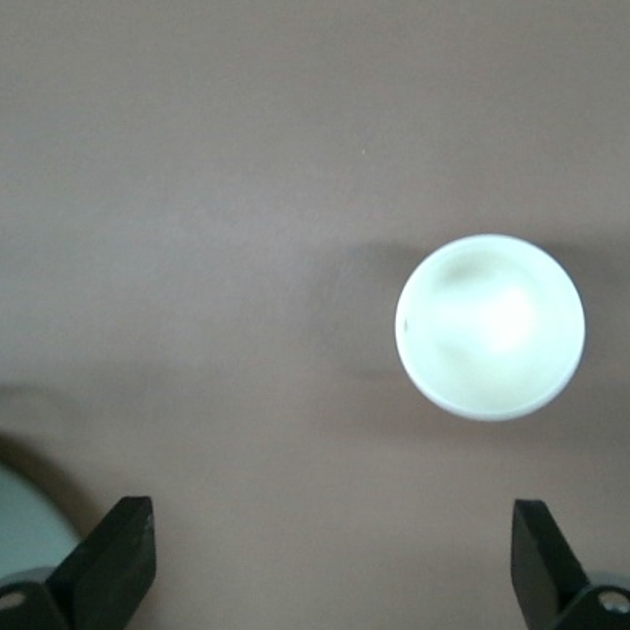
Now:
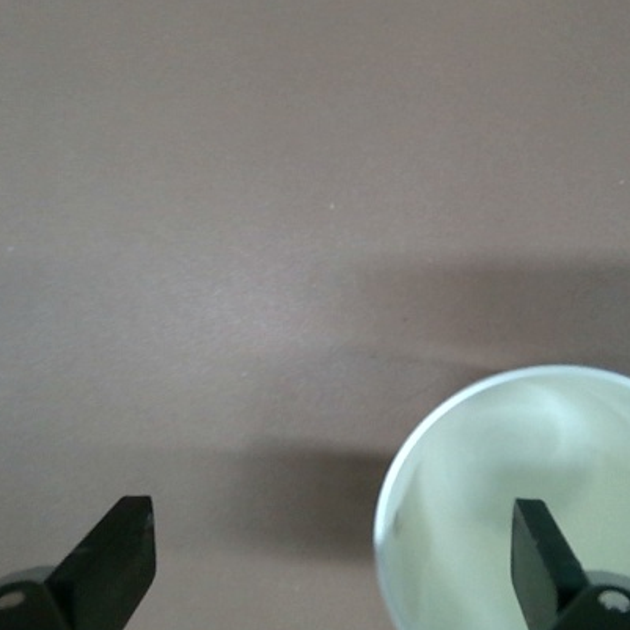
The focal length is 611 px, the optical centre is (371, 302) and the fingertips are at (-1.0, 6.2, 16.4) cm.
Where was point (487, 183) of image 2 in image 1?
[464, 138]
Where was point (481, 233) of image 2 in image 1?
[460, 169]
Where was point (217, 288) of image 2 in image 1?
[287, 204]
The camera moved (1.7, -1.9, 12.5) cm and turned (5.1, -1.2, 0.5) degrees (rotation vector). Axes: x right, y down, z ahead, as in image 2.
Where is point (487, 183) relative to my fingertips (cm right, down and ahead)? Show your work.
Same point in image 1: (464, 138)
Lens distortion: small, but there's too little parallax to triangulate reliably
Depth by eye ≈ 21.1 cm
Right of the camera = (x − centre x) × depth ÷ focal length = (487 − 371) × 21.1 ÷ 611 = 4.0 cm
Down from the camera = (y − centre y) × depth ÷ focal length = (183 − 302) × 21.1 ÷ 611 = -4.1 cm
From the fingertips = (right, down, depth) − fingertips = (4.0, -4.1, 21.1) − (-1.0, 6.2, 16.4) = (5.0, -10.3, 4.7) cm
Between the fingers? no
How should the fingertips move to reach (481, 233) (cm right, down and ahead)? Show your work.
Same point in image 1: (460, 169)
Lens distortion: small, but there's too little parallax to triangulate reliably
Depth by eye ≈ 21.1 cm
Right of the camera = (x − centre x) × depth ÷ focal length = (481 − 371) × 21.1 ÷ 611 = 3.8 cm
Down from the camera = (y − centre y) × depth ÷ focal length = (233 − 302) × 21.1 ÷ 611 = -2.4 cm
From the fingertips = (right, down, depth) − fingertips = (3.8, -2.4, 21.1) − (-1.0, 6.2, 16.4) = (4.8, -8.6, 4.7) cm
Between the fingers? no
